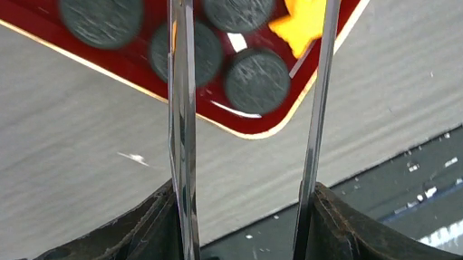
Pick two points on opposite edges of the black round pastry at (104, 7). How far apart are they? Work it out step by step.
Actual size ≈ 4.5 cm
Endpoints: (60, 7), (142, 7)
Size in pixels = 142 − 60 = 82 px
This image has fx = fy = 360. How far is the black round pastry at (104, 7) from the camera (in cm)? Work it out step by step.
Depth = focal length × actual size ÷ size in pixels = 360 × 4.5 ÷ 82 = 19.8 cm
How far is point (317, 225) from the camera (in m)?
0.115
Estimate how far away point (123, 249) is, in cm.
7.5
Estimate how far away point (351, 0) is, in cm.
22.8
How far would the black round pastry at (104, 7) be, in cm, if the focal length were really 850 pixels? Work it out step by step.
Depth = focal length × actual size ÷ size in pixels = 850 × 4.5 ÷ 82 = 46.6 cm
